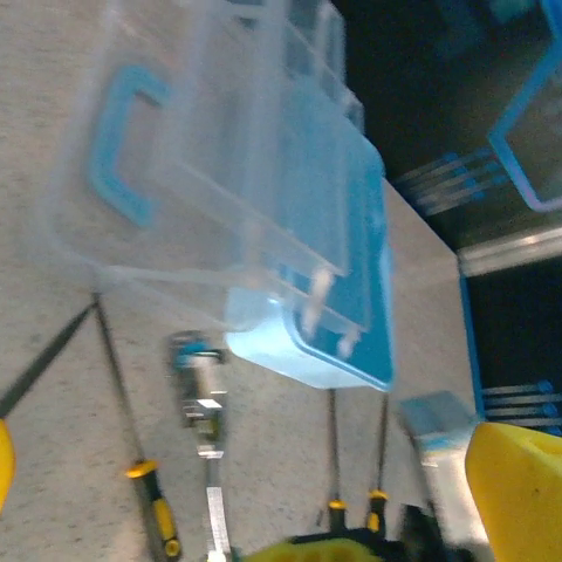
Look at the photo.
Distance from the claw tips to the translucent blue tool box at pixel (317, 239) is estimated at 6.7in.
